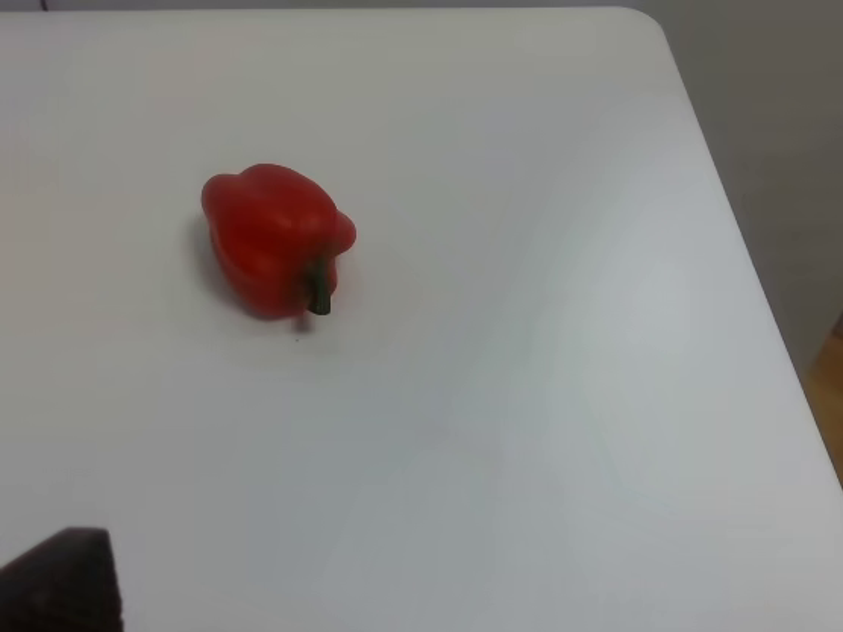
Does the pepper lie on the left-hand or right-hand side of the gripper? left
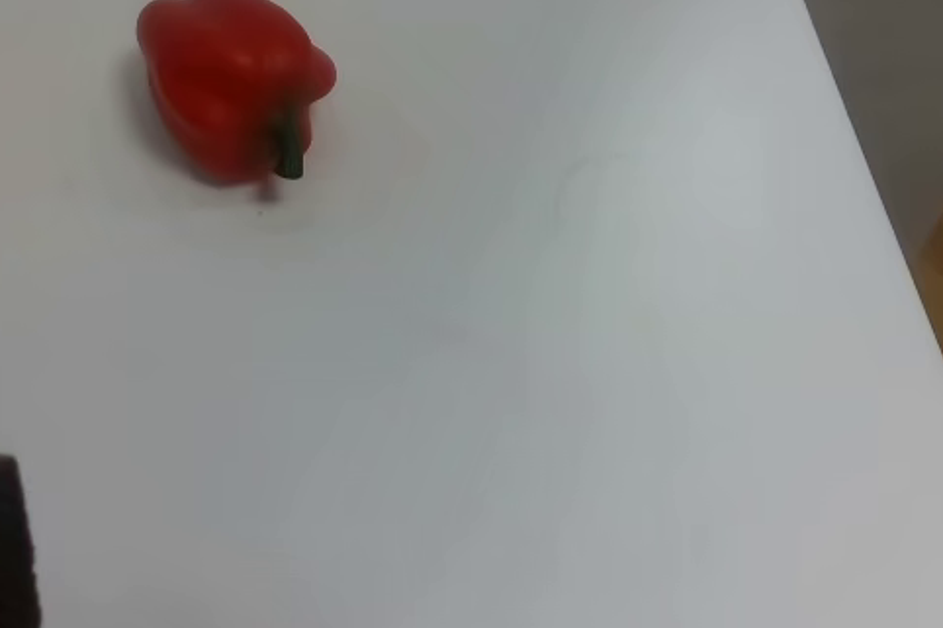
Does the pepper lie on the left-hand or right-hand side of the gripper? left
